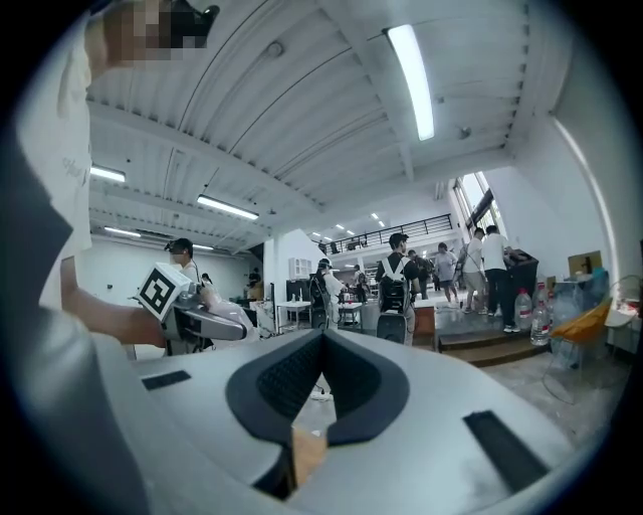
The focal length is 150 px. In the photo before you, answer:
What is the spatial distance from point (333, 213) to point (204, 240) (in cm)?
445.8

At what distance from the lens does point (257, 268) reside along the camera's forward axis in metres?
5.504

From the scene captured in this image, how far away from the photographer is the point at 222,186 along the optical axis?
7.913 ft

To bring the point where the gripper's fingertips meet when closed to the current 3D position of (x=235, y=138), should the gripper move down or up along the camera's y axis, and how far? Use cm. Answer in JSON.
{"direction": "up", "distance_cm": 146.4}

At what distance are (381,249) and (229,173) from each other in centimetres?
573.0

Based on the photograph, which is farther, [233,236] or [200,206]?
[233,236]

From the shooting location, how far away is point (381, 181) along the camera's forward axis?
8.848ft

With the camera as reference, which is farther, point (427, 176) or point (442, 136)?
point (427, 176)

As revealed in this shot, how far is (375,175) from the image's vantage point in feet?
8.236

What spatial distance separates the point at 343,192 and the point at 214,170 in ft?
8.072

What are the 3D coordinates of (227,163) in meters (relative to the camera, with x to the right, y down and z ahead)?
(-1.301, -1.170, 1.721)

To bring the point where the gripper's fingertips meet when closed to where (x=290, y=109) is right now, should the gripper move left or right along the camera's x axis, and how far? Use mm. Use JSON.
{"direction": "left", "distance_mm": 326}

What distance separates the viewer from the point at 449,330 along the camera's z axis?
181.8 cm

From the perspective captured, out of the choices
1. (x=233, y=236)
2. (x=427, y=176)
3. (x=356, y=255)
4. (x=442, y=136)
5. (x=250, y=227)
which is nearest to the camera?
(x=442, y=136)

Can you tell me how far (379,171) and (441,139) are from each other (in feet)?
3.795

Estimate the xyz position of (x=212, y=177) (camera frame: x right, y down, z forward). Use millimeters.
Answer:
(-1890, -1220, 2127)

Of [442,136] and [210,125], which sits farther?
[442,136]

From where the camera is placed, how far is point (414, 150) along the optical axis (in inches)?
73.20

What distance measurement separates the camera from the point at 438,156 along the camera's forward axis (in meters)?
1.912

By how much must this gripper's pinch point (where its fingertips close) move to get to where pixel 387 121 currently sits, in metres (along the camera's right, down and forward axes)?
(0.821, -1.613, 1.324)

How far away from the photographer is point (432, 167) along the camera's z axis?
211.2cm

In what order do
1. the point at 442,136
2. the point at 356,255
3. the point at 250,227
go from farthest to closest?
1. the point at 356,255
2. the point at 250,227
3. the point at 442,136

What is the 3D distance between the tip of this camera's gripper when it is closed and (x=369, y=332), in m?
2.953

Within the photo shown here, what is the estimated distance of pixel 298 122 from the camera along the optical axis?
145.0 centimetres

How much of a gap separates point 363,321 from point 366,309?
249 millimetres

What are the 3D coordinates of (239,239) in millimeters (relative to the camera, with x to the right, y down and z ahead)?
(-2933, -281, 4989)

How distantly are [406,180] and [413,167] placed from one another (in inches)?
10.97
